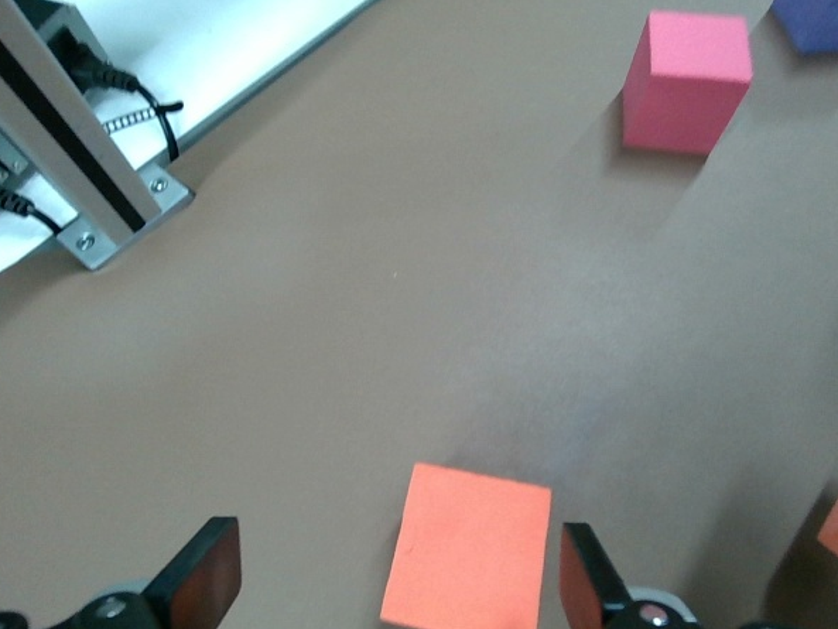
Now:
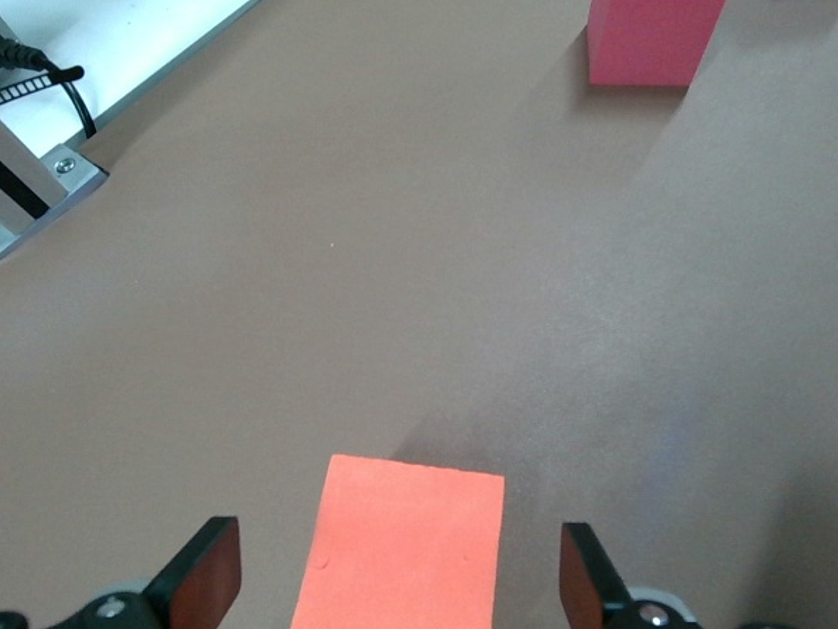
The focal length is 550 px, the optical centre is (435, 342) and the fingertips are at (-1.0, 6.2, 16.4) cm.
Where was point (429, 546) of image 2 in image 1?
[491, 542]
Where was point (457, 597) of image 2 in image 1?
[512, 584]
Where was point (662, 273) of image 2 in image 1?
[675, 321]
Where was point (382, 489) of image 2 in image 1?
[454, 493]
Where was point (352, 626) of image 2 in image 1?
[432, 600]
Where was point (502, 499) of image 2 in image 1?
[549, 508]
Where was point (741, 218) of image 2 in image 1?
[745, 277]
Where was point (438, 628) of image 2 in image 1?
[497, 607]
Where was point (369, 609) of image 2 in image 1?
[445, 588]
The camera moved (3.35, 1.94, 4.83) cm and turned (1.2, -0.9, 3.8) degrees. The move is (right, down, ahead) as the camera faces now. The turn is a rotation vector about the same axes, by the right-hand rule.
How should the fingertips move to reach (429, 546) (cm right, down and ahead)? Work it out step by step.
In image 1: (491, 542)
Lens distortion: small
With the camera's turn undone = (491, 542) rotated by (-1.2, 0.9, -3.8) degrees = (514, 551)
Parallax in x = 514 - 429 = 85 px
Pixels from centre = 514 - 435 = 79 px
Depth = (focal length * move right - pixels from centre * move ahead) / parallax = (550 * 3.35 - 79 * 4.83) / 85 = (1842.5 - 381.57) / 85 = 1460.93 / 85 = 17.2 cm
Right of the camera = (x - centre x) * depth / focal length = (429 - 435) * 17.2 / 550 = -0.2 cm
Down from the camera = (y - centre y) * depth / focal length = (546 - 342) * 17.2 / 550 = 6.4 cm
Offset = (right, down, depth) - fingertips = (-0.2, 6.4, 17.2) - (-1.0, 6.2, 16.4) = (0.8, 0.2, 0.8) cm
Between the fingers? maybe
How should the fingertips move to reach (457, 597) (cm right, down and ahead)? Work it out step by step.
In image 1: (512, 584)
Lens distortion: small
With the camera's turn undone = (512, 584) rotated by (-1.2, 0.9, -3.8) degrees = (538, 592)
Parallax in x = 538 - 457 = 81 px
Pixels from centre = 538 - 435 = 103 px
Depth = (focal length * move right - pixels from centre * move ahead) / parallax = (550 * 3.35 - 103 * 4.83) / 81 = (1842.5 - 497.49) / 81 = 1345.01 / 81 = 16.6 cm
Right of the camera = (x - centre x) * depth / focal length = (457 - 435) * 16.6 / 550 = 0.7 cm
Down from the camera = (y - centre y) * depth / focal length = (597 - 342) * 16.6 / 550 = 7.7 cm
Offset = (right, down, depth) - fingertips = (0.7, 7.7, 16.6) - (-1.0, 6.2, 16.4) = (1.7, 1.5, 0.2) cm
Between the fingers? maybe
